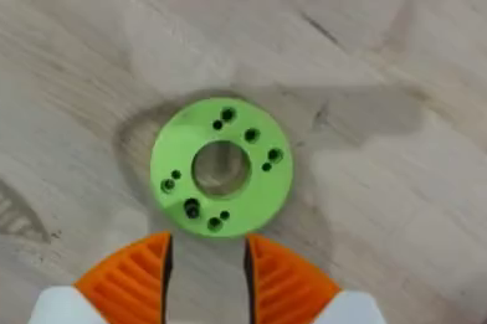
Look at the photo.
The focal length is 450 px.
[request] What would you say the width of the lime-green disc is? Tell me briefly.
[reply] A grasp on the lime-green disc requires a jaw opening of about 3.4 inches.
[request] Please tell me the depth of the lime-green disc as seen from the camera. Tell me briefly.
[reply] The range from the camera to the lime-green disc is 10.7 inches.
